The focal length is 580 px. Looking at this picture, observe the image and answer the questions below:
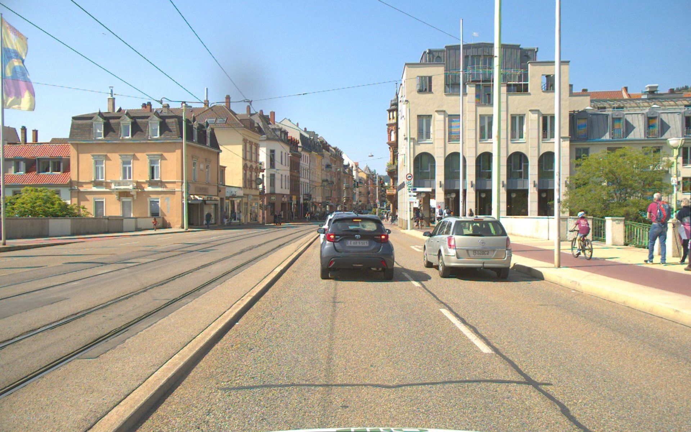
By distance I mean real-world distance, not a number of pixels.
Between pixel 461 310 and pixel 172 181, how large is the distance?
50.7 m

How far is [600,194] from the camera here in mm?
43610

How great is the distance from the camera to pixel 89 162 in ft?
186

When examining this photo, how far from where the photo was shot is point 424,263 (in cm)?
1834

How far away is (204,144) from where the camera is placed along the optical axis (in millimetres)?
62012

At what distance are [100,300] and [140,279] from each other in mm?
3035

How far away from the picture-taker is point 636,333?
7693mm

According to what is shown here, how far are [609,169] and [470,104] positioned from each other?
14479 millimetres

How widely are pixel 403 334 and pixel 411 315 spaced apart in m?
1.35

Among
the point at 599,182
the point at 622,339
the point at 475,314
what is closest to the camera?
the point at 622,339

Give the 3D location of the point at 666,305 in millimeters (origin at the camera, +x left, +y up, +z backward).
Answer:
(-4913, -1381, -9062)

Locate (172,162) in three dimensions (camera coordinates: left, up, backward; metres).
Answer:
(17.25, 4.54, -56.06)

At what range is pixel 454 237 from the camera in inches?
533

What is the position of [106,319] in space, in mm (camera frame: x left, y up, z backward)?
(3338, -1396, -7924)

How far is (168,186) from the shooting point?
2208 inches

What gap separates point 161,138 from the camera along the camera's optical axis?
2204 inches

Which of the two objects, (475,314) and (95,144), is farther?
(95,144)

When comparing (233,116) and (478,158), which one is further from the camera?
(233,116)

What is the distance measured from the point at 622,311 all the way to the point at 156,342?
23.4ft

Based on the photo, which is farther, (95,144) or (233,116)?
(233,116)

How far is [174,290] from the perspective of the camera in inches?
432

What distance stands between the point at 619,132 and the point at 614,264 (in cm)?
4343

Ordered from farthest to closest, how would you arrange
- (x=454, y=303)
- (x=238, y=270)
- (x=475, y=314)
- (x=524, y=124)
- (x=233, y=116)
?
(x=233, y=116), (x=524, y=124), (x=238, y=270), (x=454, y=303), (x=475, y=314)
